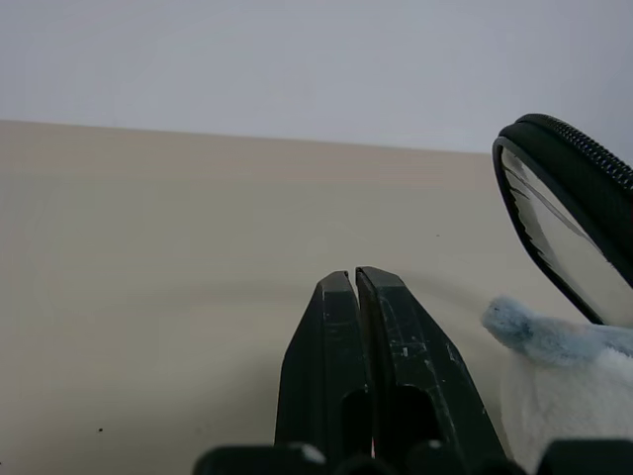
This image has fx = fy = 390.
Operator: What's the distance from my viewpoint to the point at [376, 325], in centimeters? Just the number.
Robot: 7.3
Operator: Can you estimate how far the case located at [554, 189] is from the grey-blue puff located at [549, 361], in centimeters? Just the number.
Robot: 4.6
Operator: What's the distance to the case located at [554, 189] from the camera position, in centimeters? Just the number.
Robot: 9.9
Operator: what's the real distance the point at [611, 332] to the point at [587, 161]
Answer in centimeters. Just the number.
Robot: 4.5
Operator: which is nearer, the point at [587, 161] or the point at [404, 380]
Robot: point at [404, 380]
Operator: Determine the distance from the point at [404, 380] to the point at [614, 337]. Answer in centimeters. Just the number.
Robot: 7.4
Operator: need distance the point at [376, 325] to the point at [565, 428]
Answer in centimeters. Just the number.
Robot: 6.3
